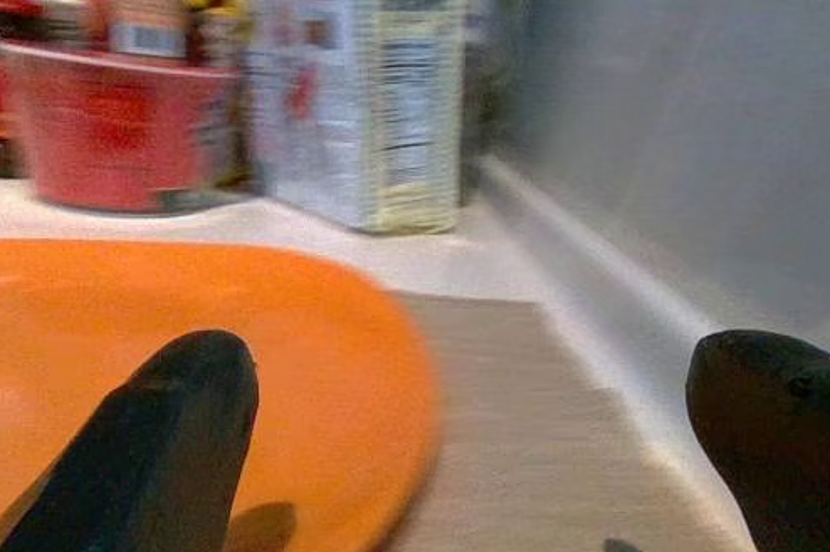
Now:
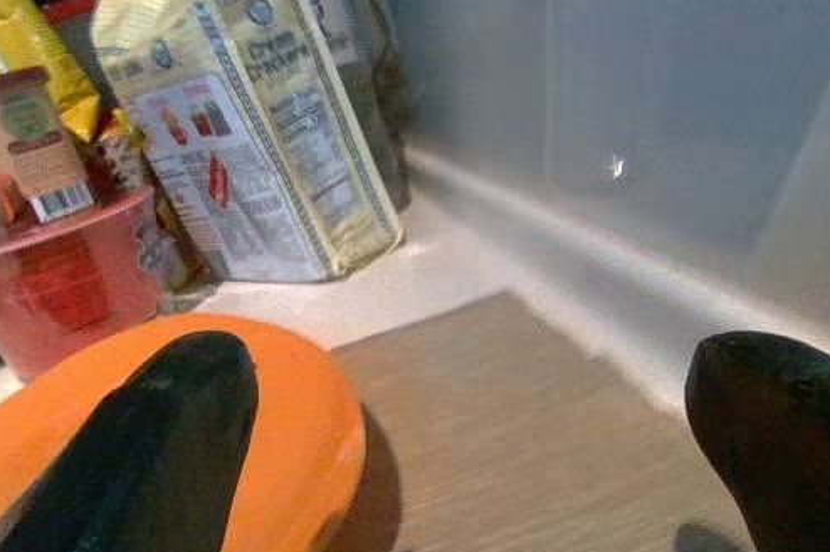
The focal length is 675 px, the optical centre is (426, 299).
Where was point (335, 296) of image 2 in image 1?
[364, 248]
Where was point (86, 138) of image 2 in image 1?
[199, 3]
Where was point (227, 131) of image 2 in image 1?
[333, 47]
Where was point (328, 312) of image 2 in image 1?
[351, 259]
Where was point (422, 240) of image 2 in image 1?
[468, 236]
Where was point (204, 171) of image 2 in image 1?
[294, 80]
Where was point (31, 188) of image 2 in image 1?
[126, 14]
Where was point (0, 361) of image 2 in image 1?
[21, 172]
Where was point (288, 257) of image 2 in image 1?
[338, 194]
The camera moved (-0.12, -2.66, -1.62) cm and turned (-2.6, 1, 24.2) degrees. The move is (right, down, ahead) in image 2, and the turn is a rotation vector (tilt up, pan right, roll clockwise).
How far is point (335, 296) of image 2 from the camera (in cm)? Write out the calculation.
Same point in image 1: (364, 248)
Lens distortion: small
Corrected for the turn = (364, 248) rotated by (2.6, -1, -24.2) degrees = (330, 250)
Disparity in y = 250 − 296 = -46 px
Pixels from centre = 250 − 299 = -49 px
Depth = (focal length × move down − pixels from centre × move ahead) / disparity = (675 × (-2.66) − (-49) × (-1.62)) / (-46) = (-1795.5 − 79.38) / (-46) = -1874.88 / (-46) = 40.8 cm
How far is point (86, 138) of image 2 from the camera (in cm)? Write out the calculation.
Same point in image 1: (199, 3)
Lens distortion: small
Corrected for the turn = (199, 3) rotated by (2.6, -1, -24.2) degrees = (71, 90)
Disparity in y = 90 − 138 = -48 px
Pixels from centre = 90 − 299 = -209 px
Depth = (focal length × move down − pixels from centre × move ahead) / disparity = (675 × (-2.66) − (-209) × (-1.62)) / (-48) = (-1795.5 − 338.58) / (-48) = -2134.08 / (-48) = 44.5 cm
